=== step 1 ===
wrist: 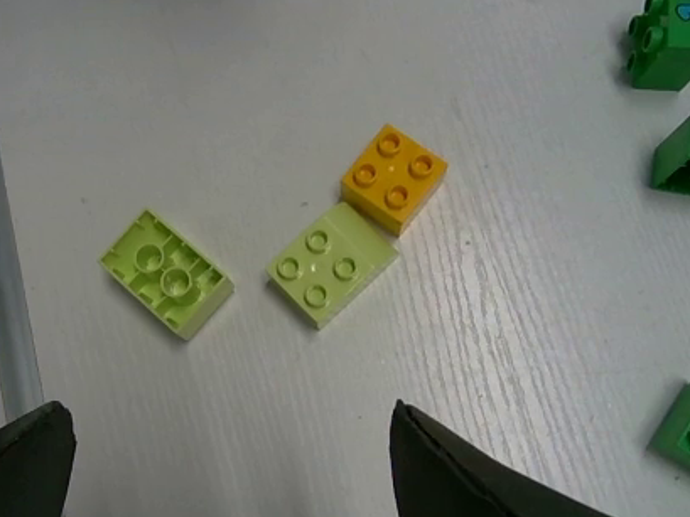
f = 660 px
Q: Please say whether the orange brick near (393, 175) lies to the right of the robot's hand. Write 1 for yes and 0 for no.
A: 1
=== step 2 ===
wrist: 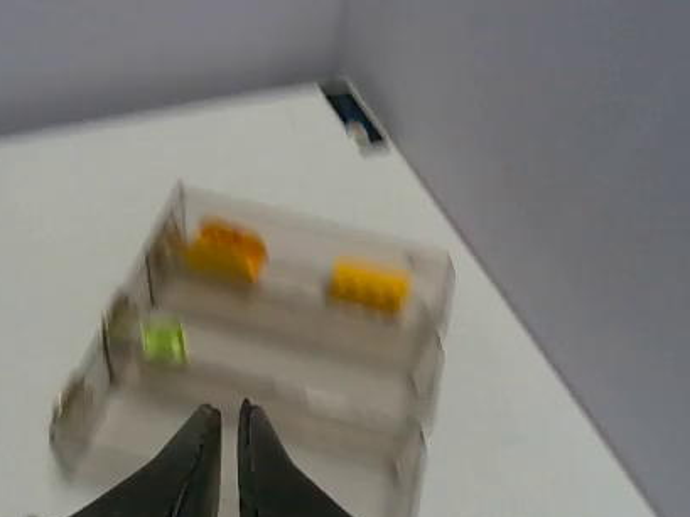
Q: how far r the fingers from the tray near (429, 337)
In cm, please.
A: approx. 40.9 cm
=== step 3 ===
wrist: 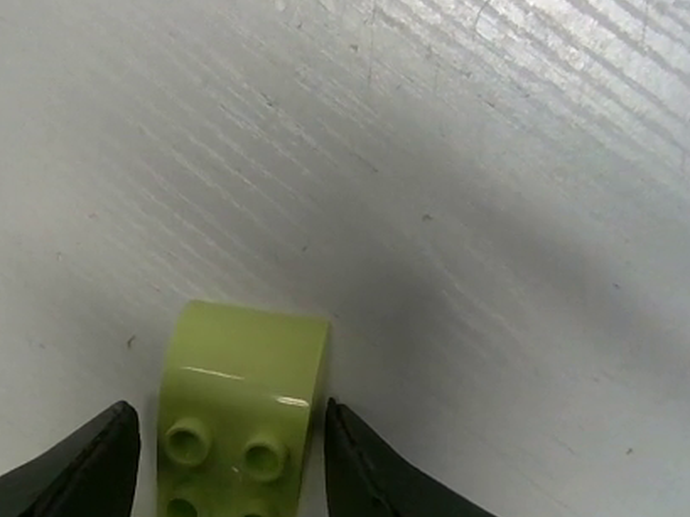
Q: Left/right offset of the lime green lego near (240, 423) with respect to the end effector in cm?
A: 0.3 cm to the right
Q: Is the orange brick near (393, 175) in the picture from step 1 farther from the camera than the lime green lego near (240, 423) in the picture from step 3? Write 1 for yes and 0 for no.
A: 1
